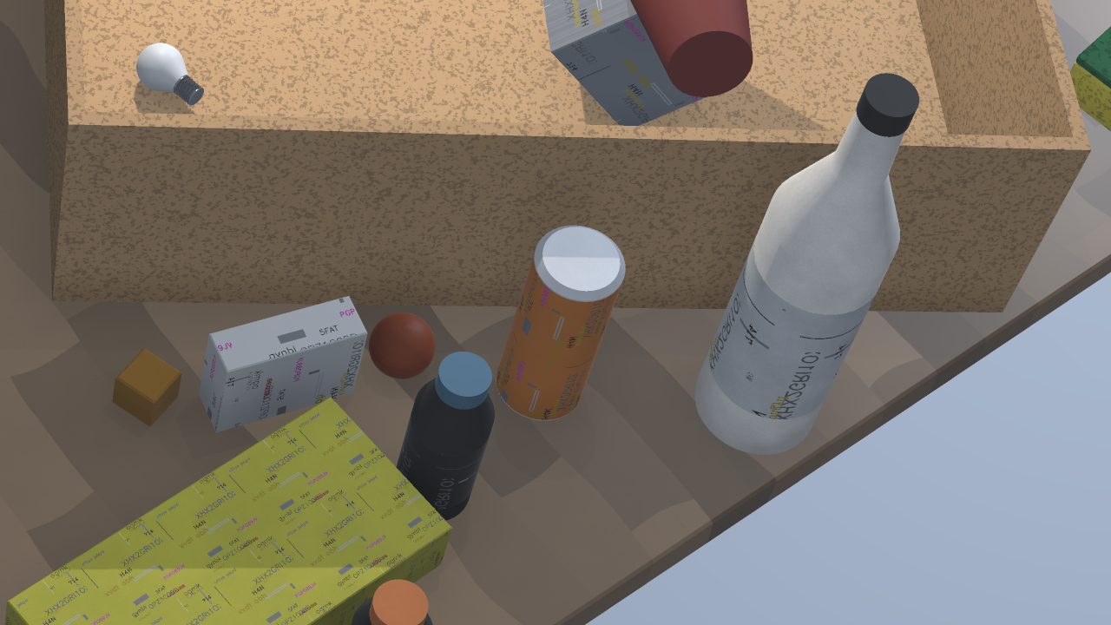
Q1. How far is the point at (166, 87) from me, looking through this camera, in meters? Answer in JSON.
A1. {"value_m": 1.84}

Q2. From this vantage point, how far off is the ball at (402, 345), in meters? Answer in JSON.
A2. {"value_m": 1.75}

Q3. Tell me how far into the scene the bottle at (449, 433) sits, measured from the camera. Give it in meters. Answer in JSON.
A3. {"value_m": 1.65}

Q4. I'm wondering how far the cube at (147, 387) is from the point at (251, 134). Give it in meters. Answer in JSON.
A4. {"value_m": 0.17}

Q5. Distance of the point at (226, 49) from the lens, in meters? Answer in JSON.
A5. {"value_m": 1.89}

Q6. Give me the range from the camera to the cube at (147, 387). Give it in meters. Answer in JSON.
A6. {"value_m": 1.71}

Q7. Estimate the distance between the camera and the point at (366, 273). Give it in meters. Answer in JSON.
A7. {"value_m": 1.77}

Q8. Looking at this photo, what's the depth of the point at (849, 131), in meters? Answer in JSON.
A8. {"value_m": 1.60}

